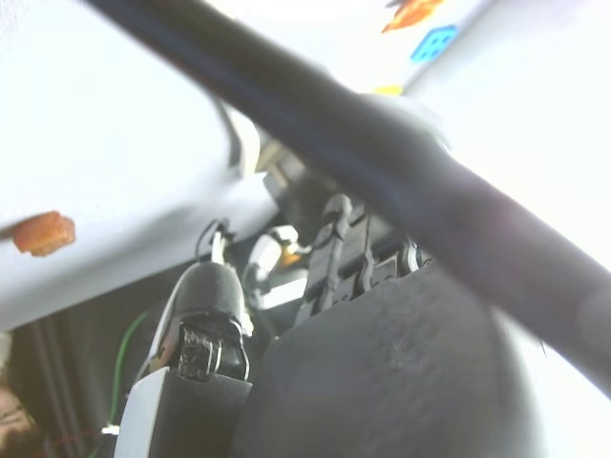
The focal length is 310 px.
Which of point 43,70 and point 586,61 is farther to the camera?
point 586,61

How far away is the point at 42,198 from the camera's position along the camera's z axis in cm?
25.9

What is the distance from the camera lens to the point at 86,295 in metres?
0.603

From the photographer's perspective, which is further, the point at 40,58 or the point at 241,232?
the point at 241,232

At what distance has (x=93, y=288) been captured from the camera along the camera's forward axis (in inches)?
22.96

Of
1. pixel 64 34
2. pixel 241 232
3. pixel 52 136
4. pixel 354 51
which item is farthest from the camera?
pixel 241 232

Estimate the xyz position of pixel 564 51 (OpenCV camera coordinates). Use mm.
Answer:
(271, -211, 340)

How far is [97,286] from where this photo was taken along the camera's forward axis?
23.32 inches

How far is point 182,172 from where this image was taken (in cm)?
34.9

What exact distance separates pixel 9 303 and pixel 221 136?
416 millimetres

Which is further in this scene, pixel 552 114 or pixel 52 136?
pixel 552 114

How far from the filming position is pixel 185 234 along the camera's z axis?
572 millimetres

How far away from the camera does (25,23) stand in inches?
5.34

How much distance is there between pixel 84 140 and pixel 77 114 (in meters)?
0.030

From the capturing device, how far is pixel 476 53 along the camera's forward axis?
1.289 feet

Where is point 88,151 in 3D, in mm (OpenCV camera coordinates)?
(-181, -67, 236)

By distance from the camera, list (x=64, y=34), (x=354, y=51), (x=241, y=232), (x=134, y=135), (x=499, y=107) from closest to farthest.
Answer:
(x=64, y=34) < (x=134, y=135) < (x=354, y=51) < (x=499, y=107) < (x=241, y=232)

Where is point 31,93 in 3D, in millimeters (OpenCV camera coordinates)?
(-164, -81, 168)

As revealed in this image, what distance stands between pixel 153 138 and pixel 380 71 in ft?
0.857

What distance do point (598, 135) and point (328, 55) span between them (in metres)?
0.344

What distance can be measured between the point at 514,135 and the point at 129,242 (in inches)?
22.69

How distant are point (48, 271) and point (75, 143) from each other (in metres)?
0.282

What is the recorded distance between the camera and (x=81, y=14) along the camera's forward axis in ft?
0.479
